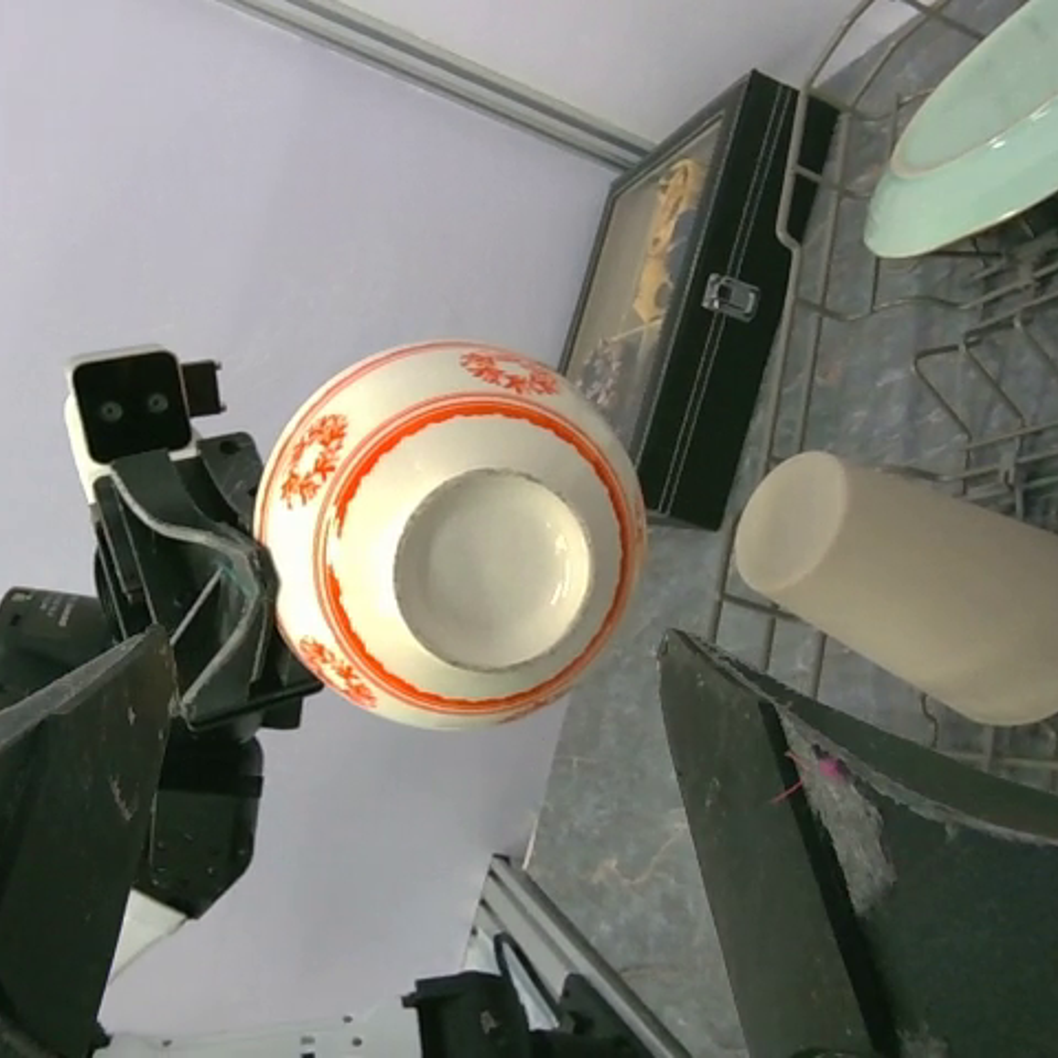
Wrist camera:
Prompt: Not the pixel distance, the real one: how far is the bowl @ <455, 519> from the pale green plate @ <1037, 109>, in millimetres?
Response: roughly 343 mm

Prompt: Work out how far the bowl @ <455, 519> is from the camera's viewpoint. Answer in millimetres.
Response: roughly 199 mm

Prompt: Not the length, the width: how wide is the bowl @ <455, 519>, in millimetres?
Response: roughly 103 mm

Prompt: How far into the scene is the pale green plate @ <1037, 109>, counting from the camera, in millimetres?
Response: roughly 358 mm

